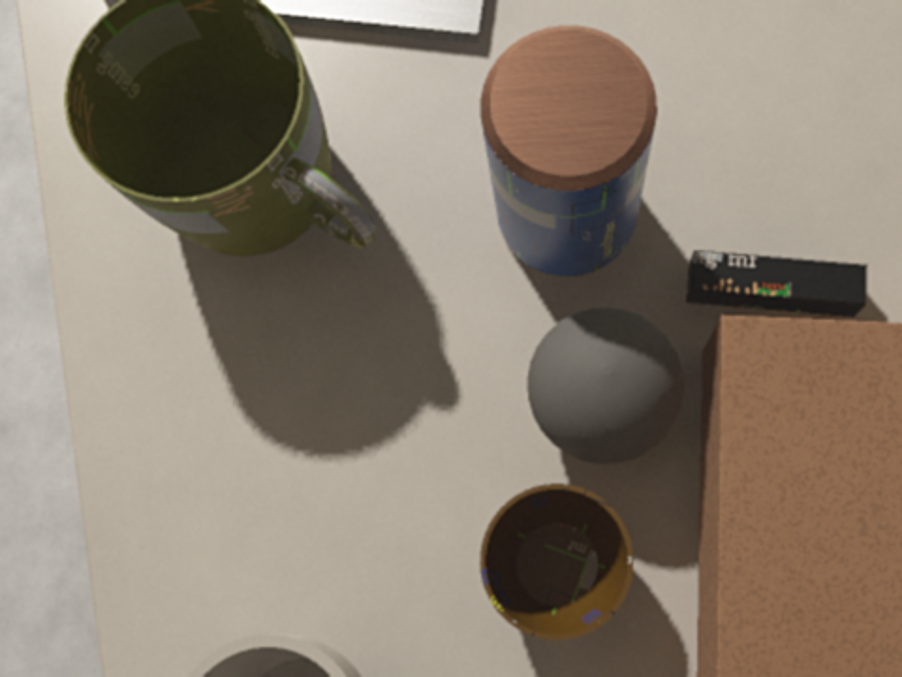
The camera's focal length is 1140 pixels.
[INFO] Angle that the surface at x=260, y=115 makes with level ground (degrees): 0
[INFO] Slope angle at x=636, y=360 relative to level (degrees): 22
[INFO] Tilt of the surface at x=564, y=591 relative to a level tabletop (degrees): 0
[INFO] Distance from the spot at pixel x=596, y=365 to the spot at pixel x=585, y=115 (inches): 3.9
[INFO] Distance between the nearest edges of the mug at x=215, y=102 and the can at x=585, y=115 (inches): 2.1
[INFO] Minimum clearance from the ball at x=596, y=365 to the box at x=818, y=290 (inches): 1.1
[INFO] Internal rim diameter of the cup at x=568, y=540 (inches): 2.3
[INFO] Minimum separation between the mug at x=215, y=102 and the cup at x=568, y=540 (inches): 4.9
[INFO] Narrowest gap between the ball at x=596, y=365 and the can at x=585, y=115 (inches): 1.0
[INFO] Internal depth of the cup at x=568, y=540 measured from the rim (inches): 1.7
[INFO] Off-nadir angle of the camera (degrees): 14
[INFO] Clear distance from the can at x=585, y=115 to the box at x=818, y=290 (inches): 1.1
